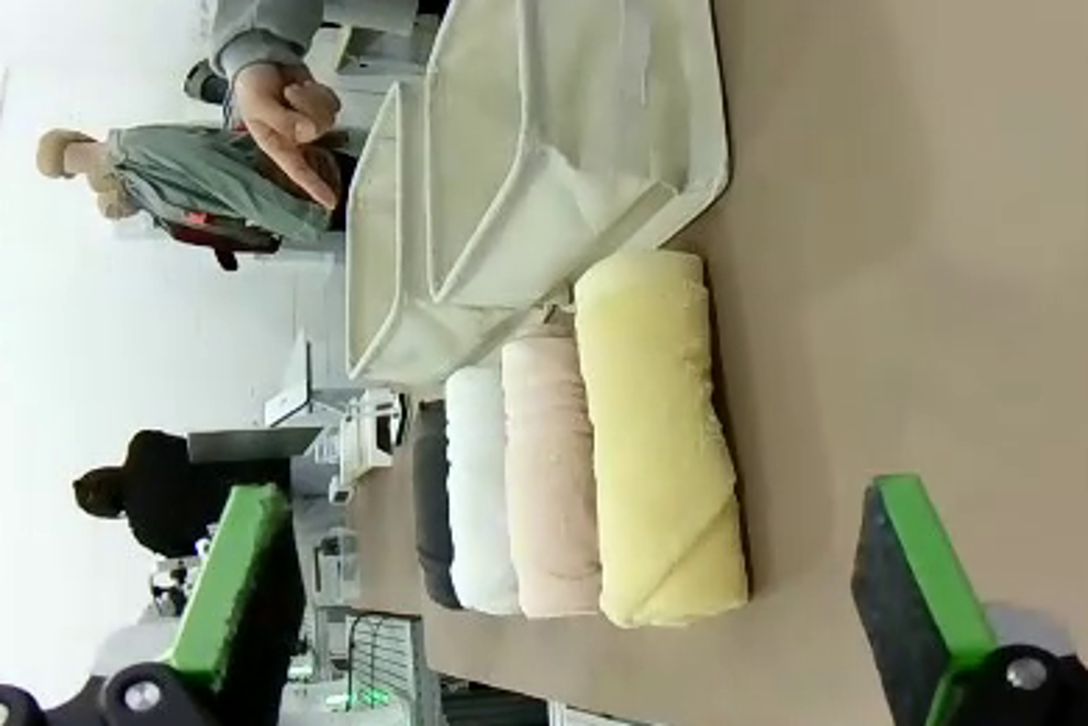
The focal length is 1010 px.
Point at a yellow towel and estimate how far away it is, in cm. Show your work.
Pixel: (665, 434)
Endpoints: (643, 253), (677, 623)
Span in pixels = √((677 - 643)² + (623 - 253)²) = 372 px
Actual span ≈ 21.0 cm
Depth = focal length × actual span / span in pixels = 1010 × 21.0 / 372 = 57.0 cm
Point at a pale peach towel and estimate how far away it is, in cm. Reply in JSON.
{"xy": [545, 478], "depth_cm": 69.7}
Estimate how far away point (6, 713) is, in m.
0.083
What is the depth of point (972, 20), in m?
0.408
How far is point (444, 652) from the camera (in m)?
1.148
